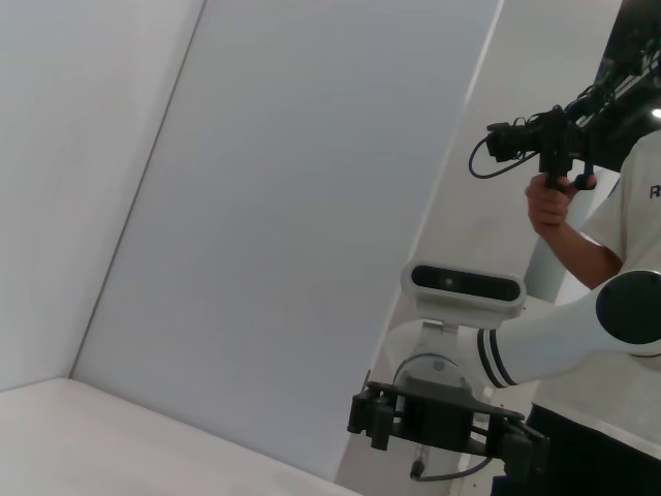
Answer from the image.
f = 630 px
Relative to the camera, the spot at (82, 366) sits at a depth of 0.887 metres.
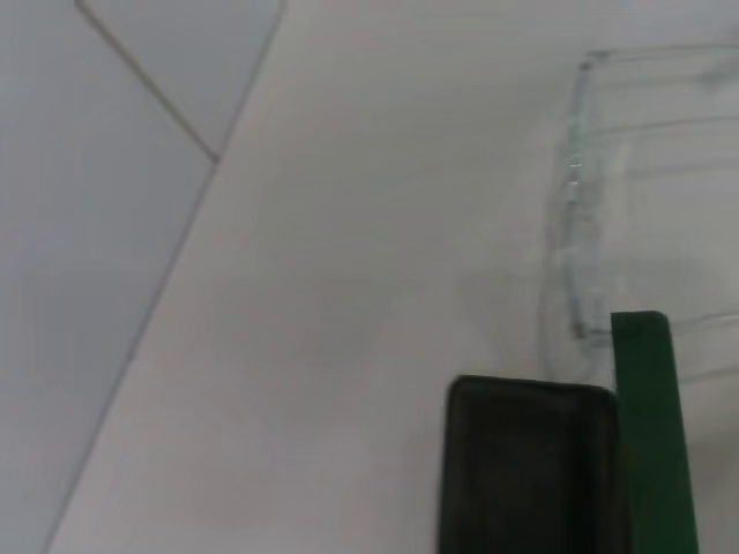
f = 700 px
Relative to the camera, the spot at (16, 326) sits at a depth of 0.336 metres.
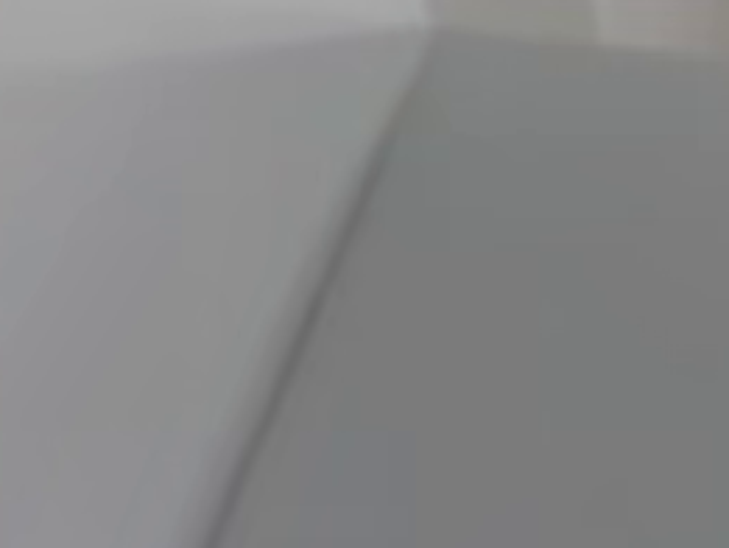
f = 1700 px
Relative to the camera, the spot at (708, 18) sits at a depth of 2.018 metres.
